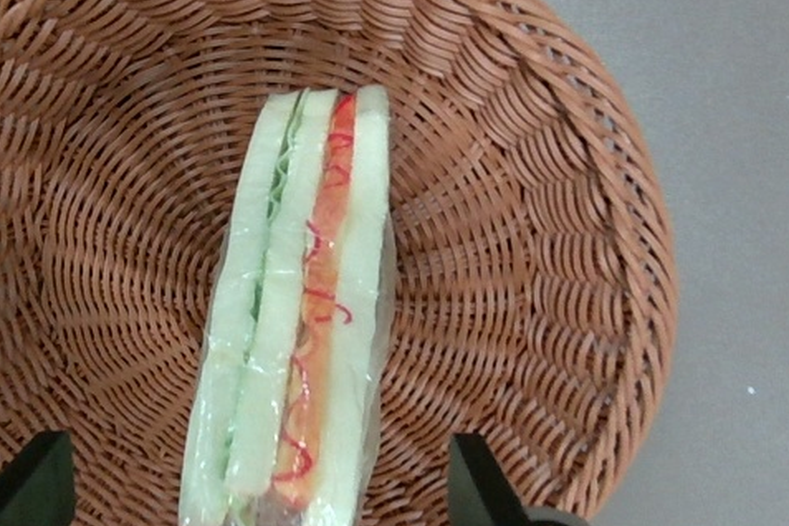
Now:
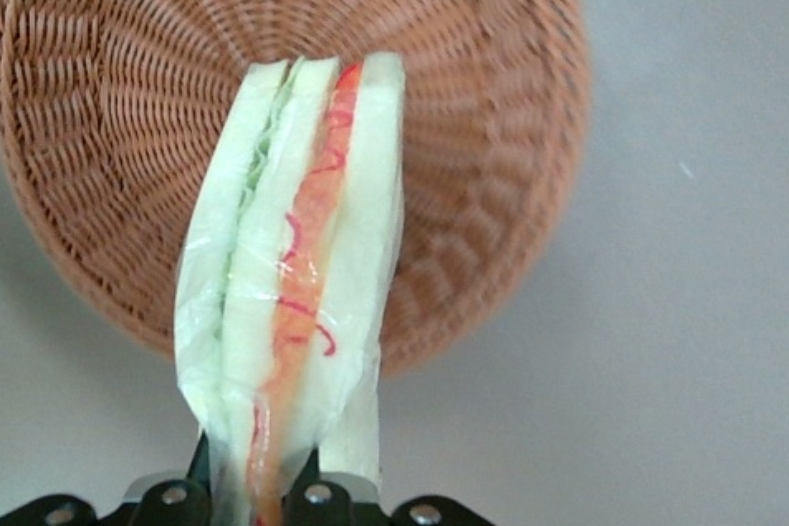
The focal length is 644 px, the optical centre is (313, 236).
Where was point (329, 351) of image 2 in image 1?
moved
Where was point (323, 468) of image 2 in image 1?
moved
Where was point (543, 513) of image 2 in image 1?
out of view
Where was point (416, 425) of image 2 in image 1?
out of view
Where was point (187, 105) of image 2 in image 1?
[154, 280]
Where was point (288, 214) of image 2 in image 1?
moved
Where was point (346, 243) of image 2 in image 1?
moved
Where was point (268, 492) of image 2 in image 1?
moved
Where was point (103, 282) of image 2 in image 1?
hidden
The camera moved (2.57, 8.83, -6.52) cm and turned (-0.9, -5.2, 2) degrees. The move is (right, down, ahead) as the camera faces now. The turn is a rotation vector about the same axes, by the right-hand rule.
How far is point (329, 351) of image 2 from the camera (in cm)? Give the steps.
In image 1: it moved, so can't triangulate
Estimated depth ≈ 14.0 cm
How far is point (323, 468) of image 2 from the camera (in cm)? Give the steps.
In image 1: it moved, so can't triangulate
Estimated depth ≈ 12.8 cm
